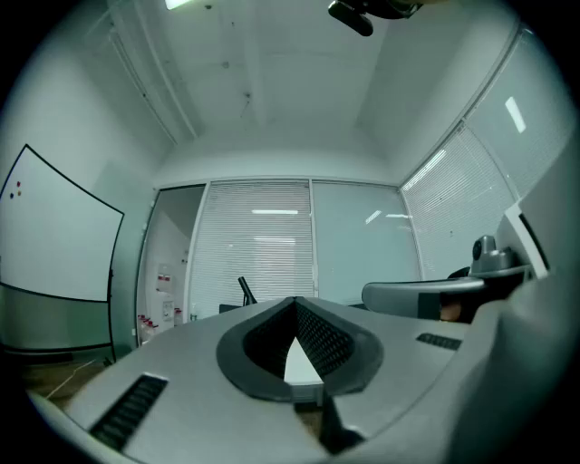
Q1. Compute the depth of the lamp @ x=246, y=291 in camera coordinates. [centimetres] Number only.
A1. 82.9

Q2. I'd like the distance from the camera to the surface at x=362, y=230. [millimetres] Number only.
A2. 1363

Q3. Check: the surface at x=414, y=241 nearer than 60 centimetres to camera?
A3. No

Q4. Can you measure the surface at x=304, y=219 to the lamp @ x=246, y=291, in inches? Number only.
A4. 34.5

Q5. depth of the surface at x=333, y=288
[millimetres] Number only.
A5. 1171

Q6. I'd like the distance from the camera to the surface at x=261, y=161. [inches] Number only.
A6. 63.2

